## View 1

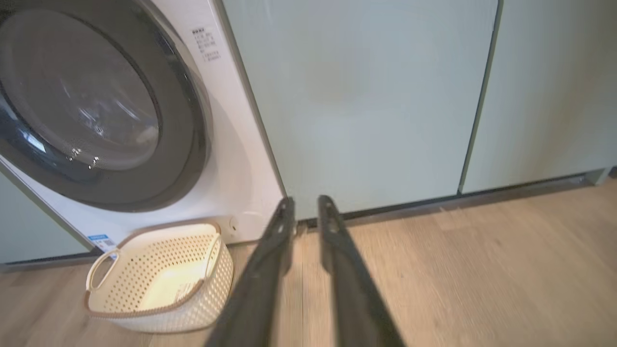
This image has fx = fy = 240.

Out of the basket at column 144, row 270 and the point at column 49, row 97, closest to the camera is the point at column 49, row 97.
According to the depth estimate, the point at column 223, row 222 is 24 inches from the camera.
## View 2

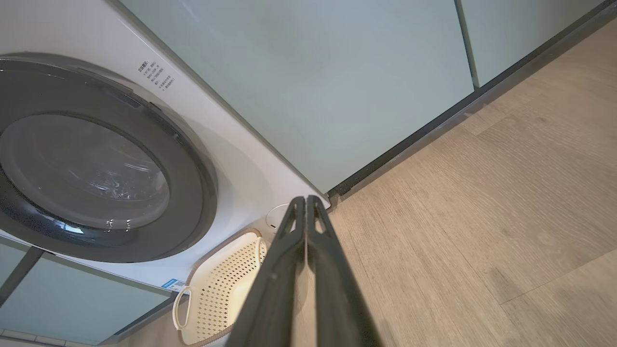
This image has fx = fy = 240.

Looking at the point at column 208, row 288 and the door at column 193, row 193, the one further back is the point at column 208, row 288.
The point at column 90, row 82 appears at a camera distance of 12 inches.
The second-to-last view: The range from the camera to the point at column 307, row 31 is 14 inches.
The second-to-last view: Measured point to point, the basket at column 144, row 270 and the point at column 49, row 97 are 18 inches apart.
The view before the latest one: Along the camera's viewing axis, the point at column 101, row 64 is 15 inches out.
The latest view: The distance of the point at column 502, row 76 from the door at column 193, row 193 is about 29 inches.
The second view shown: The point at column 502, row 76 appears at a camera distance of 21 inches.
